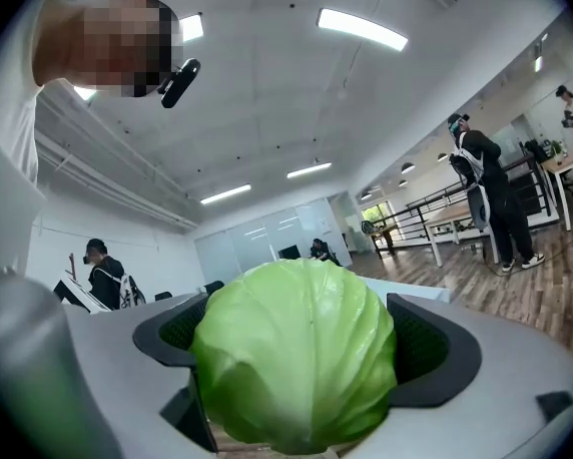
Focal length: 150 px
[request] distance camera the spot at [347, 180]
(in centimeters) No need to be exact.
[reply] approx. 480cm
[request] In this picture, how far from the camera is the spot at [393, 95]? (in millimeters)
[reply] approx. 1992mm
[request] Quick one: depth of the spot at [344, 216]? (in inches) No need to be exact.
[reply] approx. 212in
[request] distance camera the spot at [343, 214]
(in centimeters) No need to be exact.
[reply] approx. 541cm
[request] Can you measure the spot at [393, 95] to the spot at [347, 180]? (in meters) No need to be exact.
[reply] approx. 3.00m
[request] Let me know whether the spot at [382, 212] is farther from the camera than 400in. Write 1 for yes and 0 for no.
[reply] 0
